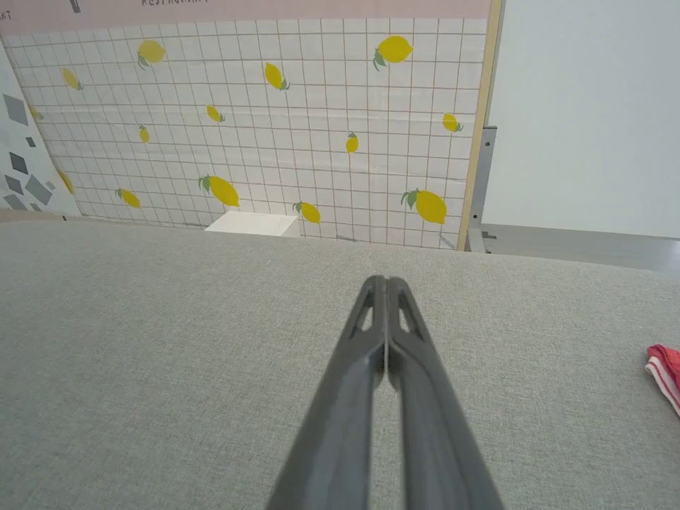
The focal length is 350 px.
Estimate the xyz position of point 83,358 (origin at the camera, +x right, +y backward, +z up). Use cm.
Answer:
(-20.7, -29.9, -8.4)

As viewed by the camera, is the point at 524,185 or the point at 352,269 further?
the point at 524,185

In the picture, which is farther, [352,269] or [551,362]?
[352,269]

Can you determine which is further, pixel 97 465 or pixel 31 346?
pixel 31 346

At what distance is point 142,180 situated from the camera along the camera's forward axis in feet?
3.668

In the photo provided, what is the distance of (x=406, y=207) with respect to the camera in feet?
3.009

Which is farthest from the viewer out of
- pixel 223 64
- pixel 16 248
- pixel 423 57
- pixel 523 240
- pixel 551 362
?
pixel 523 240

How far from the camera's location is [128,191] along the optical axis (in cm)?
115.8

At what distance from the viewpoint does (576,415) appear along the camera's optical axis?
223 mm

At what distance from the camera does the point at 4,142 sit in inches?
46.52

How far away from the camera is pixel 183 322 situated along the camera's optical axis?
328mm

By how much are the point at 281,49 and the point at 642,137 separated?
36.32 inches

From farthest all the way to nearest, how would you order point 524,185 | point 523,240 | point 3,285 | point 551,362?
point 523,240 > point 524,185 > point 3,285 > point 551,362

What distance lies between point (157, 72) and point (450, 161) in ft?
2.516

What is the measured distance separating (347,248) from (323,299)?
0.108 metres

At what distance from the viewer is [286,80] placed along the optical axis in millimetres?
835

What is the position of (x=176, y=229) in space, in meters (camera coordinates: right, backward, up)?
(-0.227, -0.511, 0.035)

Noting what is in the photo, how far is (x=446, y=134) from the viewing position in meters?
0.794

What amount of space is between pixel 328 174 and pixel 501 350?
73.6 cm

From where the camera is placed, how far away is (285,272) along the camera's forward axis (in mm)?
393

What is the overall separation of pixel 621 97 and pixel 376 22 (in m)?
0.629

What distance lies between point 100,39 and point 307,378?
1063 mm

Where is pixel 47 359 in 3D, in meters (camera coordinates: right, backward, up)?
(-0.238, -0.302, -0.086)
